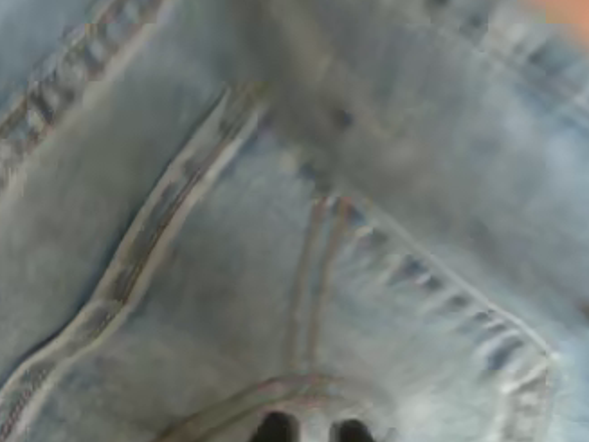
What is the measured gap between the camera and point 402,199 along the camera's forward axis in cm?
19.9

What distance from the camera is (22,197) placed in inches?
8.13

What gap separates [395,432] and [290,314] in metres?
0.060

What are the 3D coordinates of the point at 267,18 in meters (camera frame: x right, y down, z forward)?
(-0.008, -0.065, 0.190)

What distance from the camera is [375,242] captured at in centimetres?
20.2

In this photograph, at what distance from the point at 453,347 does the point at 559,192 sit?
0.216 feet

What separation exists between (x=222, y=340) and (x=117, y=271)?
0.044 m

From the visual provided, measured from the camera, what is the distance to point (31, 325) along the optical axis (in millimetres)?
214

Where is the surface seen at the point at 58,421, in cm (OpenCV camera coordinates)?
(-8.8, 7.5, 22.0)

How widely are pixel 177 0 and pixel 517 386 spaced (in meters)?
0.179

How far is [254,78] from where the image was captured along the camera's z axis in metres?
0.194

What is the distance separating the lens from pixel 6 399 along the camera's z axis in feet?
0.717

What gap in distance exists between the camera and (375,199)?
7.85 inches

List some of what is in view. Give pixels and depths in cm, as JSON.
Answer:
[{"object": "jeans", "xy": [278, 179], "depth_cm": 20.0}]

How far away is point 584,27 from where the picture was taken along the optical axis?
0.187 m
